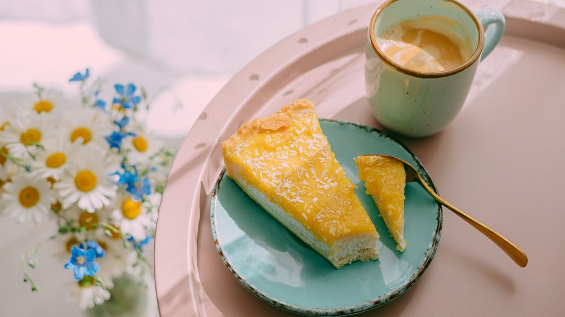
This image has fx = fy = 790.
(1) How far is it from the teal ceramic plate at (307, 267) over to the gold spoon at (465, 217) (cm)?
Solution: About 12.2 cm
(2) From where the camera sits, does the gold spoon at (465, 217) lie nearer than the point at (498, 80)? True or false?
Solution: True
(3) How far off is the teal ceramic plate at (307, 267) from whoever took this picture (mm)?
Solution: About 568 mm
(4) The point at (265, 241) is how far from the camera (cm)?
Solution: About 58.0 cm
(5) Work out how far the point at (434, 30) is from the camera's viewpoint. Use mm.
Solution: About 641 mm
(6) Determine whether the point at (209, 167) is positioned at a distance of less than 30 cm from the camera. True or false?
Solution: False
